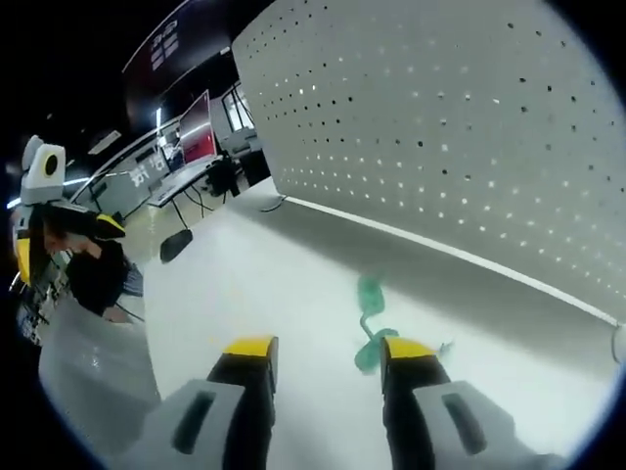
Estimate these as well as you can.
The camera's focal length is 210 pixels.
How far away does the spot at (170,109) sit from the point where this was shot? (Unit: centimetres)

325.6

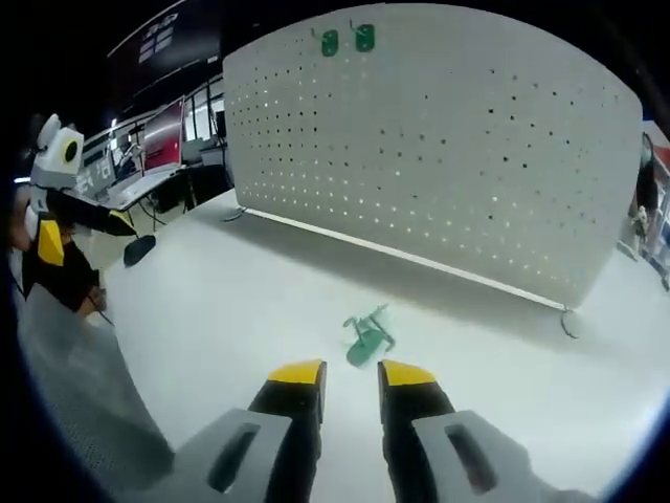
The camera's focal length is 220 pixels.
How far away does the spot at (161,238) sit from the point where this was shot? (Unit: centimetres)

38.8

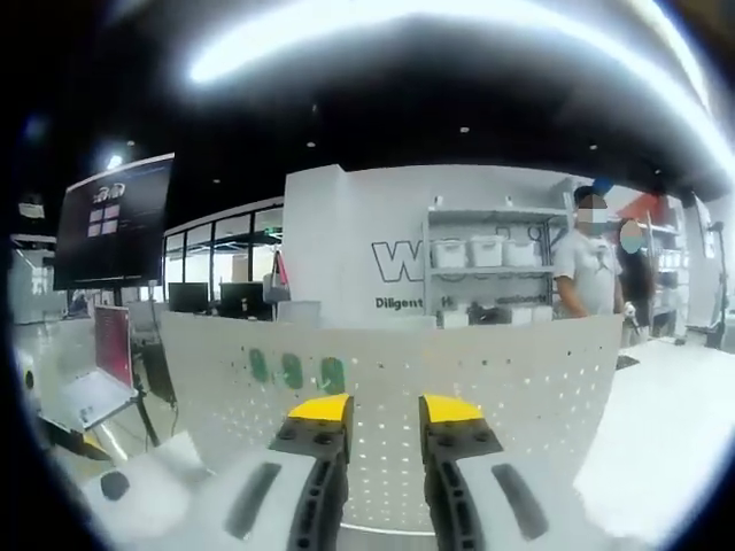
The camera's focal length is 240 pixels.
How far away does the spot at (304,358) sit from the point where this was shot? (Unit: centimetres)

24.8

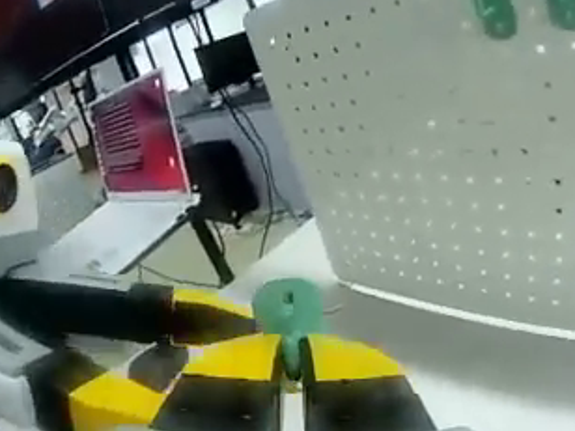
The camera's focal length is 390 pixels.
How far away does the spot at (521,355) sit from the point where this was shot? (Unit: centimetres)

32.9

